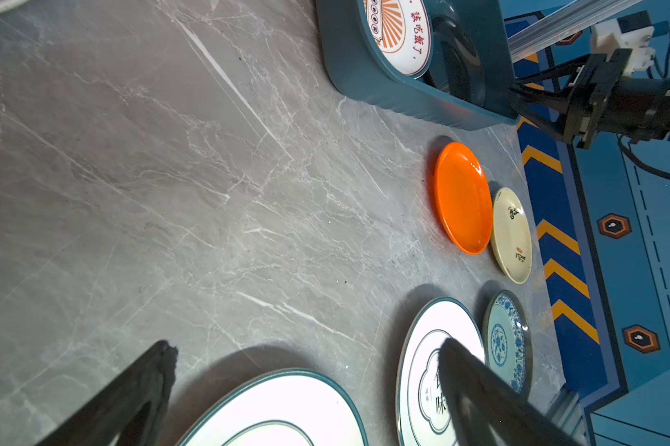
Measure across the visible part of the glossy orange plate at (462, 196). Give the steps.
True size ≈ 15.3 cm
Edge pixels: (453, 142), (472, 254)
Size in pixels = √((472 − 453)² + (254 − 142)²) = 114 px
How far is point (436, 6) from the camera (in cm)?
45.3
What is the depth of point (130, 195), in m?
0.173
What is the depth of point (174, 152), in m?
0.192
